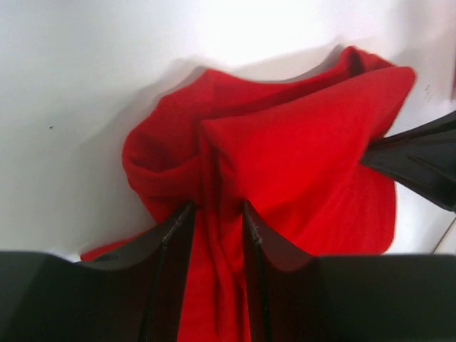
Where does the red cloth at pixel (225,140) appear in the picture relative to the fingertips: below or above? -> Above
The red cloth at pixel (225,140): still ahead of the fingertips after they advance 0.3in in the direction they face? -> Yes
